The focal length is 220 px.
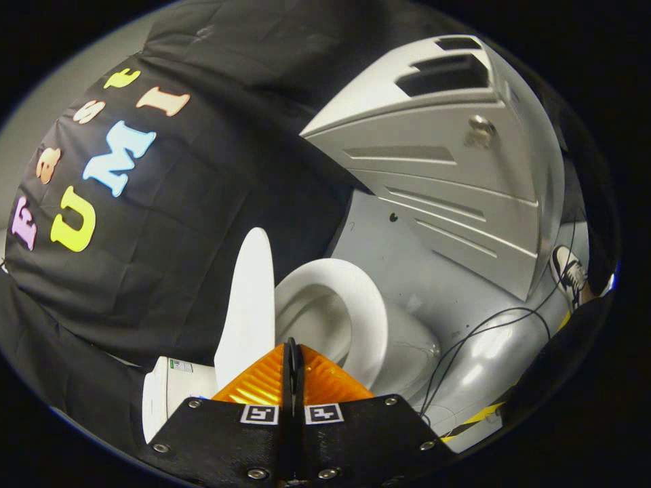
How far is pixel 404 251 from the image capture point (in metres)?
0.817

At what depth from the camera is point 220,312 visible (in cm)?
95.5

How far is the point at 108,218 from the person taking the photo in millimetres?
618

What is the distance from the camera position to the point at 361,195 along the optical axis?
3.982 ft

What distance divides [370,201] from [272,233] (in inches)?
20.86

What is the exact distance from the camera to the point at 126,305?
2.251 ft

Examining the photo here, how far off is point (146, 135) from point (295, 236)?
96.9 centimetres

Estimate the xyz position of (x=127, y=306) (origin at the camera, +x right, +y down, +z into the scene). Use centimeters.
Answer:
(-91.2, 32.8, 69.0)

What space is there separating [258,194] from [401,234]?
670mm

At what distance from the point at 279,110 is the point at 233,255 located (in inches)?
32.94

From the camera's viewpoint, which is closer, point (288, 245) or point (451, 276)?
point (451, 276)

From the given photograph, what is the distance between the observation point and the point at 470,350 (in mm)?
445

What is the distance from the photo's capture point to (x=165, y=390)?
27.2 cm

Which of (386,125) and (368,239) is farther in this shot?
(368,239)

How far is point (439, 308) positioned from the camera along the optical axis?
0.598 metres

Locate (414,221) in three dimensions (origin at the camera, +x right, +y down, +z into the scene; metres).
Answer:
(0.221, -0.063, 0.518)
